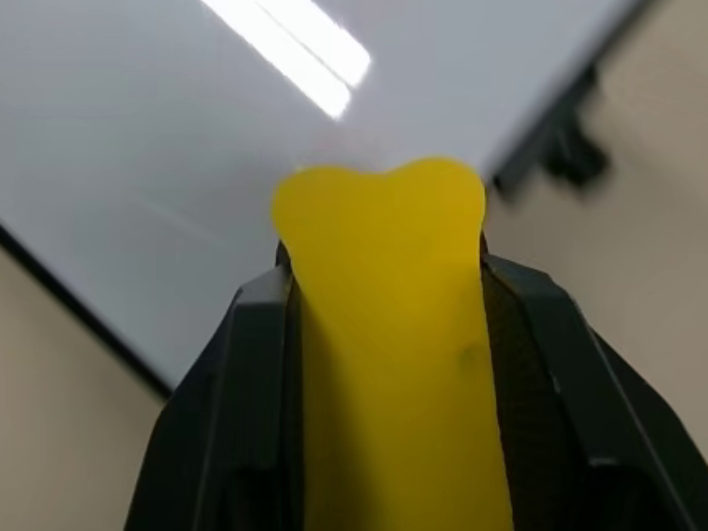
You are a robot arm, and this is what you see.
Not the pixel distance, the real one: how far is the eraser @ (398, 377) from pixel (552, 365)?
2.4cm
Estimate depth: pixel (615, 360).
7.4cm
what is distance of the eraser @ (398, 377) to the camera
8.8cm
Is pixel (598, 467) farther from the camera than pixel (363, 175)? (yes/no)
no
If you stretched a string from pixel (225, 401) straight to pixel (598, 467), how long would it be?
3.7cm
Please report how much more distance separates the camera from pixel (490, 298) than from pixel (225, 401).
2.4cm
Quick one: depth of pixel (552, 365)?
7.0cm
